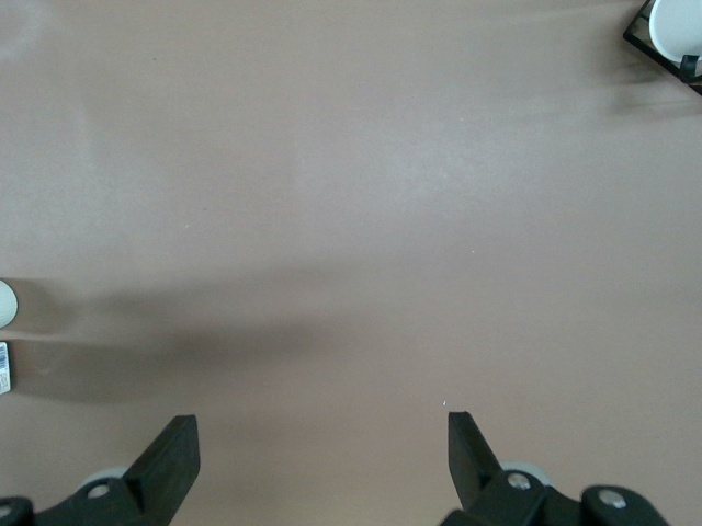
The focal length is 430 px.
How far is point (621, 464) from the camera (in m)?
0.627
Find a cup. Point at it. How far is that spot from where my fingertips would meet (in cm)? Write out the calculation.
Where the fingertips would meet: pixel (325, 419), depth ≈ 16.4 cm
Cup: pixel (8, 300), depth ≈ 60.3 cm
Forward = object depth - fingertip depth = 60.3 - 16.4 = 43.9 cm
Right of the fingertips ≈ -48.5 cm
Down from the fingertips ≈ -0.8 cm
Straight-line distance = √(forward² + right² + down²) = √(43.9² + (-48.5)² + (-0.8)²) = 65.4 cm
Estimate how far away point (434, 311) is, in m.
0.605
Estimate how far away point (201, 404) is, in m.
0.635
